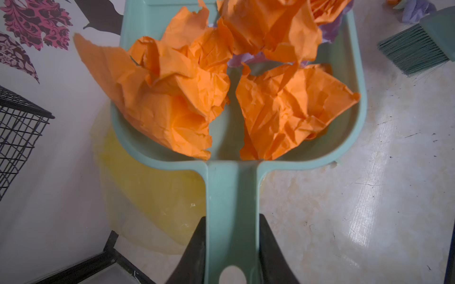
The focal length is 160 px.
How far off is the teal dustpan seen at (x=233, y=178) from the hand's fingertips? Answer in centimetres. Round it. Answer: 3 cm.
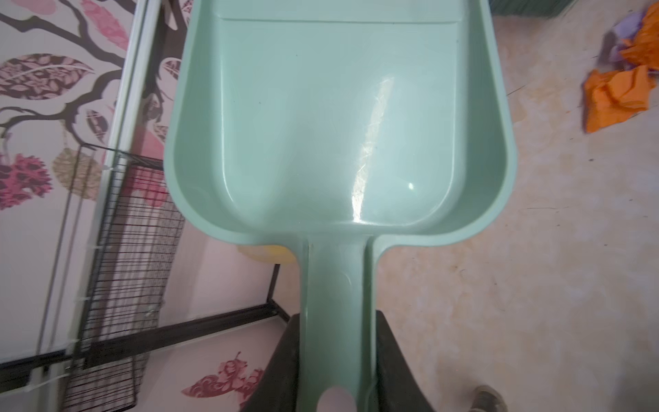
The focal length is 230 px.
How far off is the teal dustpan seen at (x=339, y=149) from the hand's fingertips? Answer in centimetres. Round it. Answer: 8 cm.
